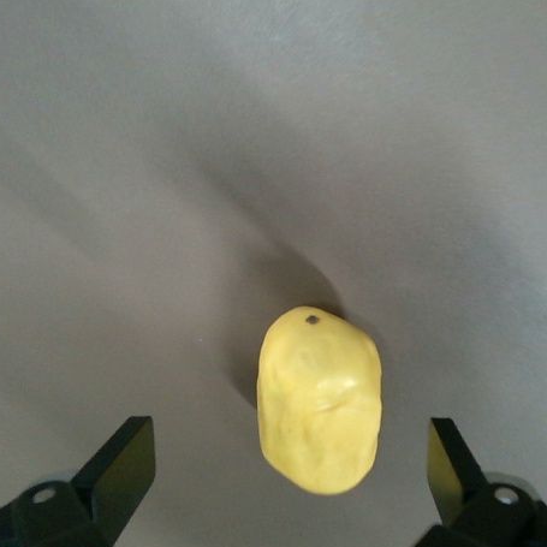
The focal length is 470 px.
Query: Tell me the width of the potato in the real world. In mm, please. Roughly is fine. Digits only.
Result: 47
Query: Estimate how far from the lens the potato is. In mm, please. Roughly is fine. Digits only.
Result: 160
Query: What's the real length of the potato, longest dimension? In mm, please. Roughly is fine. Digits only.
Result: 76
